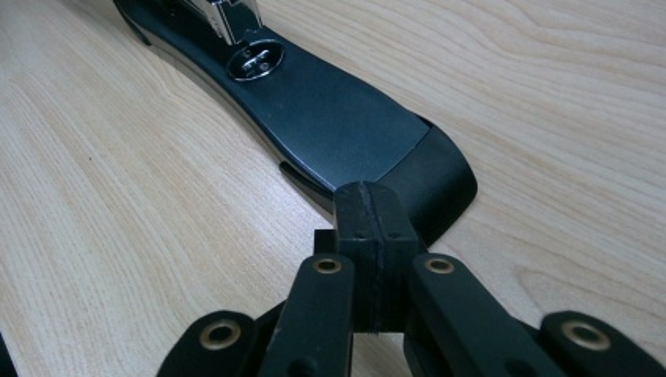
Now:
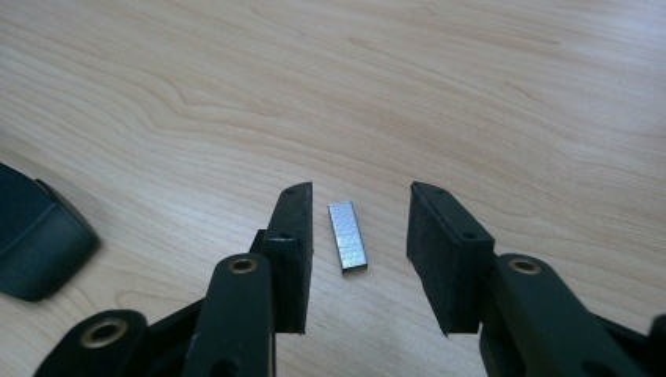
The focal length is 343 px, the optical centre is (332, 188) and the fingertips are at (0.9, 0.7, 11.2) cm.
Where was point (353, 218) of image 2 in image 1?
out of view
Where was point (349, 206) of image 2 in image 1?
out of view
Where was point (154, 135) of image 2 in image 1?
[504, 60]
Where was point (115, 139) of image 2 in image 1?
[448, 58]
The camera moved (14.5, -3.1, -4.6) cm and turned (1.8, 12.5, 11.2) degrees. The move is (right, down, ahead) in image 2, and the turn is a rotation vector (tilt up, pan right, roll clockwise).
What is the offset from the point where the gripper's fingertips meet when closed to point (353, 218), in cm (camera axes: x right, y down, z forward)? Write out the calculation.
In image 1: out of view, so can't triangulate
Depth by eye ≈ 16.9 cm
Right of the camera = (x − centre x) × depth ÷ focal length = (353 − 332) × 16.9 ÷ 343 = 1.0 cm
Down from the camera = (y − centre y) × depth ÷ focal length = (218 − 188) × 16.9 ÷ 343 = 1.5 cm
From the fingertips = (right, down, depth) − fingertips = (1.0, 1.5, 16.9) − (0.9, 0.7, 11.2) = (0.1, 0.8, 5.7) cm
If I closed now, would that point be between the fingertips? no
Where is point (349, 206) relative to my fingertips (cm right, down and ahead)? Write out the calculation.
In image 1: out of view, so can't triangulate
Depth by eye ≈ 17.3 cm
Right of the camera = (x − centre x) × depth ÷ focal length = (349 − 332) × 17.3 ÷ 343 = 0.9 cm
Down from the camera = (y − centre y) × depth ÷ focal length = (206 − 188) × 17.3 ÷ 343 = 0.9 cm
From the fingertips = (right, down, depth) − fingertips = (0.9, 0.9, 17.3) − (0.9, 0.7, 11.2) = (0.0, 0.2, 6.1) cm
If I closed now, would that point be between the fingertips? no
